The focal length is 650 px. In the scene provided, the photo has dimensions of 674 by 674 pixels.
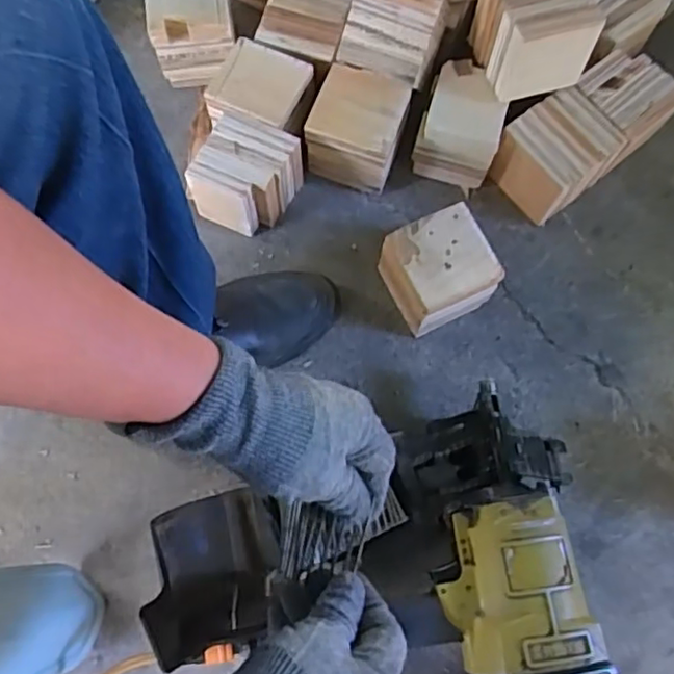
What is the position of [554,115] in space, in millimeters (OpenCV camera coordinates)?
(244, -247, 728)

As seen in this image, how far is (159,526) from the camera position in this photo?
52.0 centimetres

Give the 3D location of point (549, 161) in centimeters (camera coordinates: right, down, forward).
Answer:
(23.4, -19.3, 71.7)

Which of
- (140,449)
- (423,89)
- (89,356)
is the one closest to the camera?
(89,356)

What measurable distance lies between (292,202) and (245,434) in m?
0.466

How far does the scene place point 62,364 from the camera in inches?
11.48

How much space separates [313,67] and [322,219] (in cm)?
16.8

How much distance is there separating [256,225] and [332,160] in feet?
0.373

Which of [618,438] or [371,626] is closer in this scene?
[371,626]

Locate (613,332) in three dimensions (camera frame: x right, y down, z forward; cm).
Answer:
(31.6, -0.5, 74.6)

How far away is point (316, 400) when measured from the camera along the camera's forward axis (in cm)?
38.1

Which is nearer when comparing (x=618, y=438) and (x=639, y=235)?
(x=618, y=438)

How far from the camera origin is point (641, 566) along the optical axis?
66.1 cm

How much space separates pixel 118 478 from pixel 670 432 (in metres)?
0.588

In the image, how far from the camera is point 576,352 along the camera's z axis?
0.734 metres

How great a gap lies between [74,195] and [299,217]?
1.423 ft

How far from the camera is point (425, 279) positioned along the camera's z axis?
25.64 inches

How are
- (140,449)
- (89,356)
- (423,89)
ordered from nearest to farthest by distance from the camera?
(89,356), (140,449), (423,89)

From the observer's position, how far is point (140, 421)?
1.116ft

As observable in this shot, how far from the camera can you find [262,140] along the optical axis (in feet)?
2.273

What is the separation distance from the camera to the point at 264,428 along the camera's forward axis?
0.358m

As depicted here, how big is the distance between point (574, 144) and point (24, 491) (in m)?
0.694
